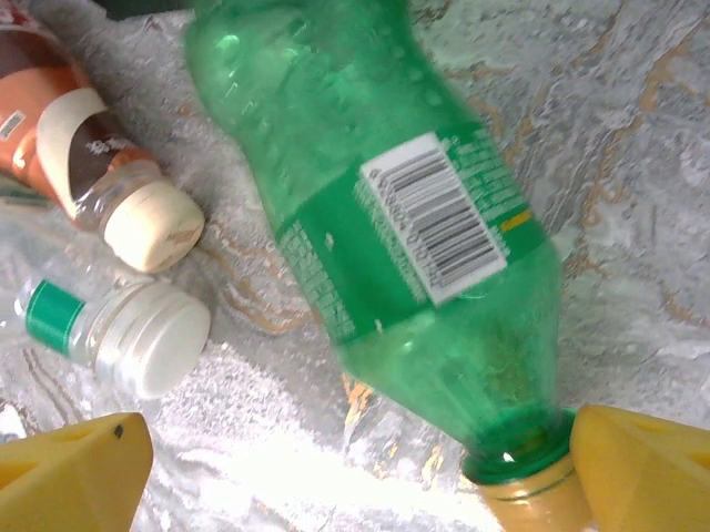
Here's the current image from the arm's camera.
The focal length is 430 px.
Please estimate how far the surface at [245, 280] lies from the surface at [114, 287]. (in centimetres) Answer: 4.5
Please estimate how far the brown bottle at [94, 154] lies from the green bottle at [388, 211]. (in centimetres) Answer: 11.8
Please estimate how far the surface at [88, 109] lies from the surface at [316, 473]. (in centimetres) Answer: 16.0
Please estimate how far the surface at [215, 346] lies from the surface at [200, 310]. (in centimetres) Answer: 2.5
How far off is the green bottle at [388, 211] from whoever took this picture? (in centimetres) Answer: 8.8
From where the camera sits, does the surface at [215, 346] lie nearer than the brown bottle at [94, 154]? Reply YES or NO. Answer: NO.
